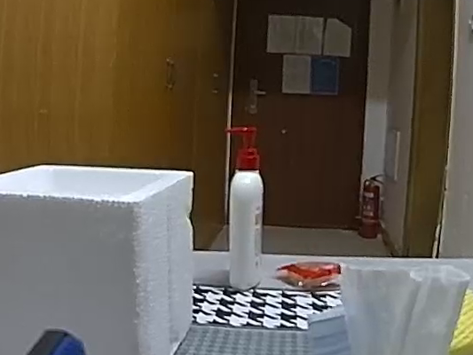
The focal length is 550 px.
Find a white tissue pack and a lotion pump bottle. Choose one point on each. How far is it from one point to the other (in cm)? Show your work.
White tissue pack: at (405, 339), depth ≈ 38.5 cm
Lotion pump bottle: at (244, 226), depth ≈ 65.7 cm
Offset across the image ≈ 16.2 cm
Depth offset = 65.7 - 38.5 = 27.2 cm
Distance = √(offset across the image² + depth offset²) = √(16.2² + 27.2²) = 31.7 cm
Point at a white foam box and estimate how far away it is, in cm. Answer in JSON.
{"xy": [70, 274], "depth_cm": 36.6}
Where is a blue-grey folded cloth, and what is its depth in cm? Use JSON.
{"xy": [328, 347], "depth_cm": 45.8}
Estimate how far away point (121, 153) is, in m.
1.773
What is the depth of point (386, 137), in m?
4.124
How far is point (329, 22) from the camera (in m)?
4.093
